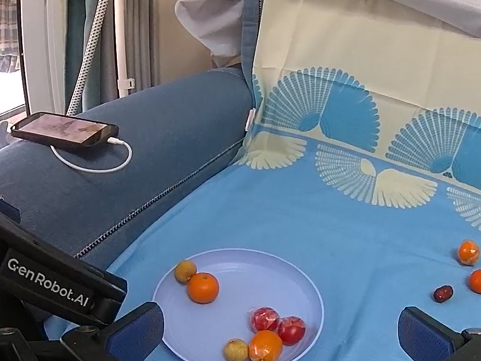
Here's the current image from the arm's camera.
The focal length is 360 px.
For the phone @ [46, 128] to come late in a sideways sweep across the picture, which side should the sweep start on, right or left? right
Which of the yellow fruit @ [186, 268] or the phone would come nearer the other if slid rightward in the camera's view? the phone
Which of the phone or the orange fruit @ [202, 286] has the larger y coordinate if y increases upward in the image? the phone
